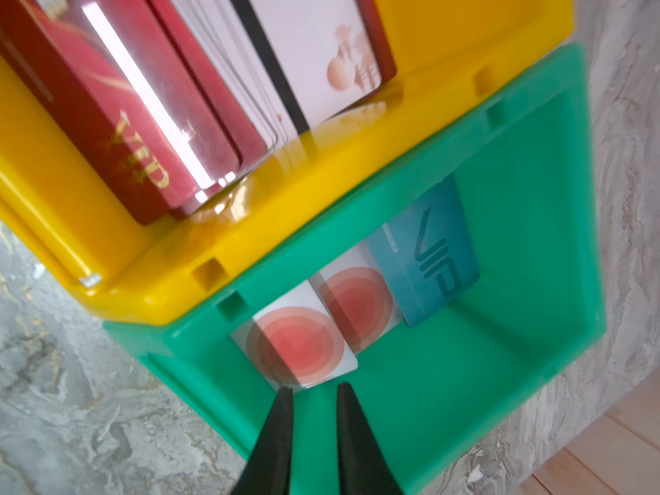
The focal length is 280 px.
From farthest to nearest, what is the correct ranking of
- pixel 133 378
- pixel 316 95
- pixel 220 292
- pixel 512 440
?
pixel 512 440 > pixel 133 378 > pixel 316 95 > pixel 220 292

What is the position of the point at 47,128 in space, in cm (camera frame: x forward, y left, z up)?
(9.4, 10.4, 4.1)

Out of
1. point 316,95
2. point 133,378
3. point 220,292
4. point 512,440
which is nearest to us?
point 220,292

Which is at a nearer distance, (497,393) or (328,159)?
(328,159)

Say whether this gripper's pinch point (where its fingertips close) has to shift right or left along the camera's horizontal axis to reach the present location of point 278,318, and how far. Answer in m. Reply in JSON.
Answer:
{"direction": "left", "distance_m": 0.020}

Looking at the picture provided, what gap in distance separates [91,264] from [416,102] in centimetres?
10.9

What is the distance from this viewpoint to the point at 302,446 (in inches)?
5.79

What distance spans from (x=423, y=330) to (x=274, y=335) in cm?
8.8

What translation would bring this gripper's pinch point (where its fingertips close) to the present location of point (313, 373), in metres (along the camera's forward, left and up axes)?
(0.068, 0.003, -0.020)

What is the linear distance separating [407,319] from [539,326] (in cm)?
6.1

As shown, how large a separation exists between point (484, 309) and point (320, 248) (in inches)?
5.11

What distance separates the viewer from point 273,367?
160 mm

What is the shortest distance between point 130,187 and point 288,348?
0.11 m

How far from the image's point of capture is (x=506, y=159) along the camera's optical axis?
0.12m

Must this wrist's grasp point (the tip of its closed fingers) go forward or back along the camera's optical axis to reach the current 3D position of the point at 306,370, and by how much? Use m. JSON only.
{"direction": "forward", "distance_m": 0.067}

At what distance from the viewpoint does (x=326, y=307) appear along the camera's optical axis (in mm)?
148

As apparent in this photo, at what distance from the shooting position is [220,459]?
0.18 metres

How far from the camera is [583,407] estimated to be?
12.69 inches

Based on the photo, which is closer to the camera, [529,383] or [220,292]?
[220,292]

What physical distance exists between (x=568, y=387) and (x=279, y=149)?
36.5 cm

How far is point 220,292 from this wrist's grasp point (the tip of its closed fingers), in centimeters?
5.1

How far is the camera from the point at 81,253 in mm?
84

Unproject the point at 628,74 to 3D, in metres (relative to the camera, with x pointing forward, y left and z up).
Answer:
(0.209, -0.210, 0.115)

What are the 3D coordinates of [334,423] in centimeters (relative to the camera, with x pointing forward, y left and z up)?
(15.1, -0.2, -8.9)

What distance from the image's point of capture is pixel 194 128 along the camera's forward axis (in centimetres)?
10.8

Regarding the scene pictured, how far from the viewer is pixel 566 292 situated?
0.424 feet

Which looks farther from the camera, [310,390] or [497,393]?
[310,390]
